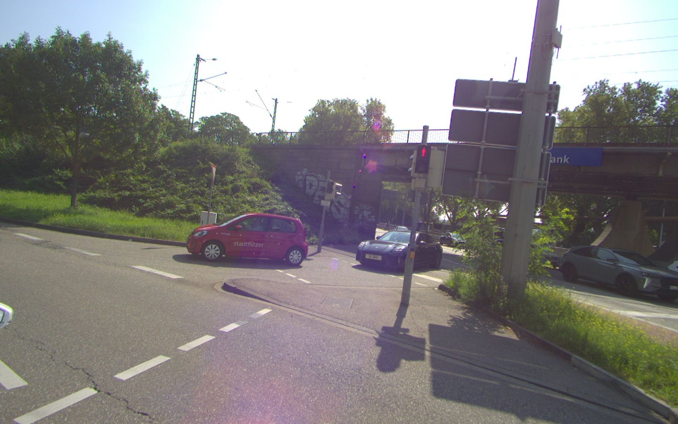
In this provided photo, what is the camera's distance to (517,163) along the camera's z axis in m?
7.38

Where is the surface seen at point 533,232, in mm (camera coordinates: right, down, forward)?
(4022, 220, 7248)

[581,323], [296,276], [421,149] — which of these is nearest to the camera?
[581,323]

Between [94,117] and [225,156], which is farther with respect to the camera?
[225,156]

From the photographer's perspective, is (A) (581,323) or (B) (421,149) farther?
(B) (421,149)

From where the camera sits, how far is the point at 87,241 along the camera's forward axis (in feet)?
34.7

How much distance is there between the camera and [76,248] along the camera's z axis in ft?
29.9

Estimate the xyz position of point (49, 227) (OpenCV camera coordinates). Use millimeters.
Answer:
(-10479, 195, 12550)

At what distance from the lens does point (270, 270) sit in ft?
31.6

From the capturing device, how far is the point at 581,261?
579 inches

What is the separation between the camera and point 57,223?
41.8ft

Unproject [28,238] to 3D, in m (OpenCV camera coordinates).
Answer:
(-8.82, 0.47, 9.83)

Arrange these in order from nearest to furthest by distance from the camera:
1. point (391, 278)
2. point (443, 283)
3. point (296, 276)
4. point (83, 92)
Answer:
point (296, 276) < point (443, 283) < point (391, 278) < point (83, 92)

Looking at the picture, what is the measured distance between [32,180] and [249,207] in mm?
17926

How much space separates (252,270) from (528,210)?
656 cm

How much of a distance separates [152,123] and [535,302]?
61.1 feet

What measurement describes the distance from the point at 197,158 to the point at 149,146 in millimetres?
6126

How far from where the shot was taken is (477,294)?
24.6 ft

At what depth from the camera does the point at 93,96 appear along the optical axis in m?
15.2

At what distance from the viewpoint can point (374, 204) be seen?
78.1ft

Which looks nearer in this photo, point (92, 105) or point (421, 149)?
point (421, 149)

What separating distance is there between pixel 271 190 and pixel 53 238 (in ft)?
43.0

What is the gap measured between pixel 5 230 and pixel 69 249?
177 inches
